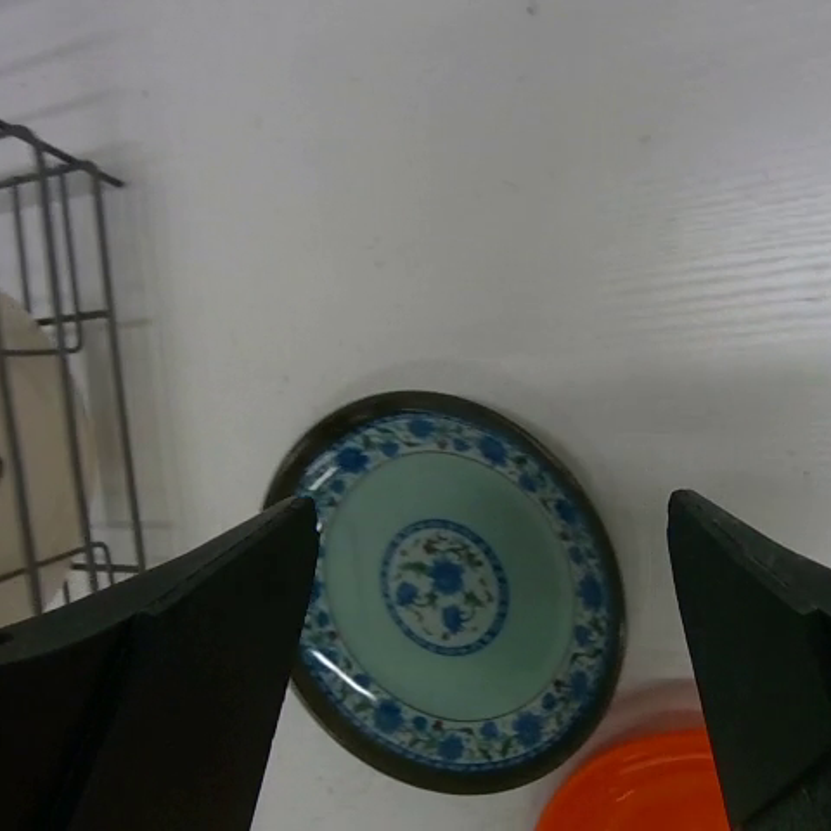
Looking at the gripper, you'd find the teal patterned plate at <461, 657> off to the left in this shot.
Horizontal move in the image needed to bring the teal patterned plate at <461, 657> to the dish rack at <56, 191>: left.
